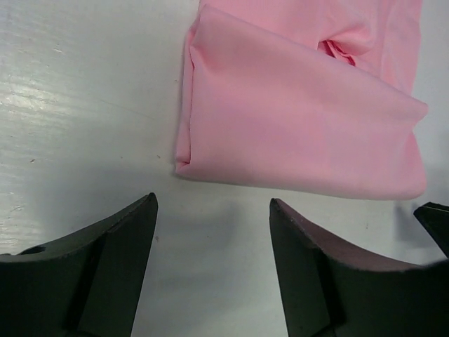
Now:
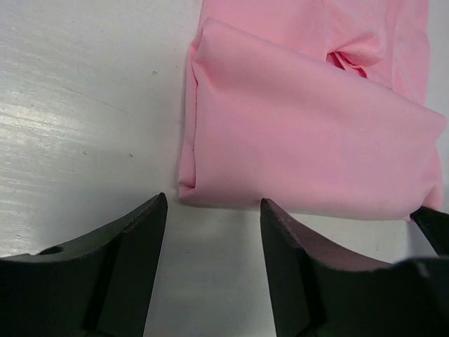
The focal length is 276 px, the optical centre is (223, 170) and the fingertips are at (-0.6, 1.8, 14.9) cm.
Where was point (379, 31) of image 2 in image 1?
[370, 21]
